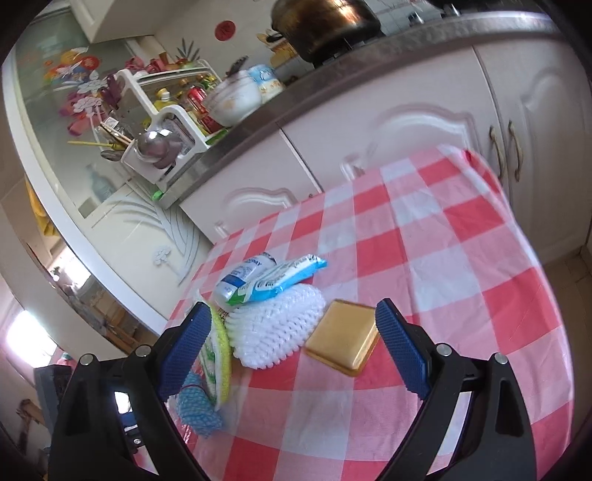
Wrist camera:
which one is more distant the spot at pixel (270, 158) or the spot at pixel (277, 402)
the spot at pixel (270, 158)
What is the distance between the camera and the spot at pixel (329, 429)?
4.8 inches
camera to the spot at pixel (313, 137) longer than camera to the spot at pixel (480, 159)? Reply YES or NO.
YES
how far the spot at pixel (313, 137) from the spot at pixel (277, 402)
16.2 inches
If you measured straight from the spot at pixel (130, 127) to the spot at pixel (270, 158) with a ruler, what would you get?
14.8 inches
